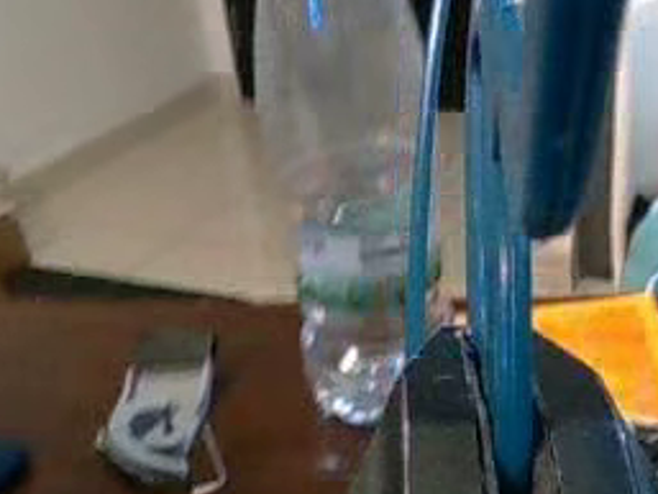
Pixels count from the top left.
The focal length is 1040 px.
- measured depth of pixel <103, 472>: 0.519 metres
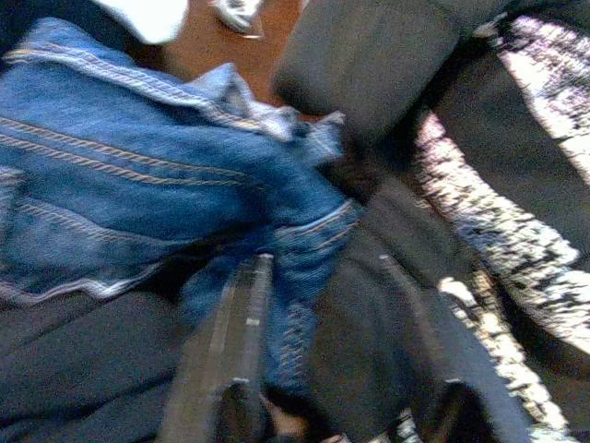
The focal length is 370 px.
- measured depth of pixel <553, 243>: 0.154 metres
